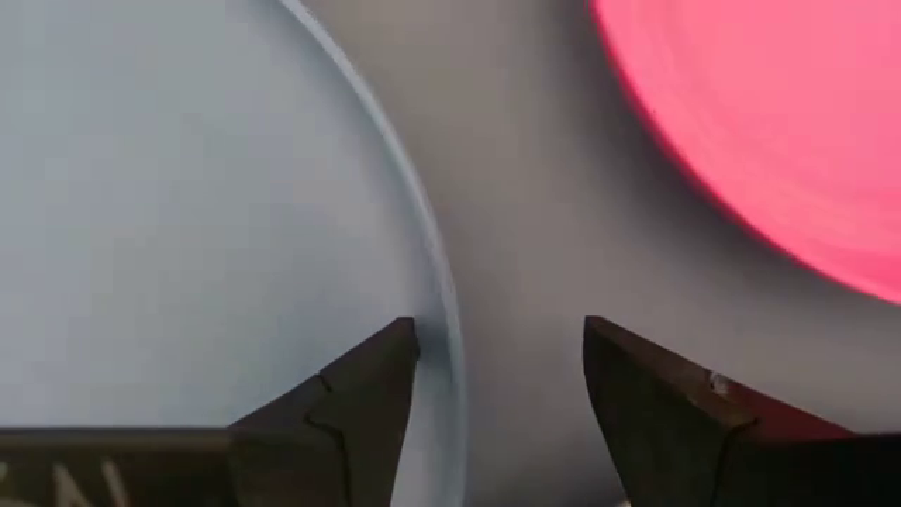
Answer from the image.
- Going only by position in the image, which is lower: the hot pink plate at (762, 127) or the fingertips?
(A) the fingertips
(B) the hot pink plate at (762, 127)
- (A) the fingertips
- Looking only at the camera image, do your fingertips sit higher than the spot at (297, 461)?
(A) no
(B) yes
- (B) yes
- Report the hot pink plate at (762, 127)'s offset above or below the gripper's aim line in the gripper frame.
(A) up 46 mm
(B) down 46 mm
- (A) up 46 mm
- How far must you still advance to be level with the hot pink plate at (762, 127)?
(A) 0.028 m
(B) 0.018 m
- (A) 0.028 m
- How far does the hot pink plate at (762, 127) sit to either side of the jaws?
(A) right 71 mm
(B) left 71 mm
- (A) right 71 mm
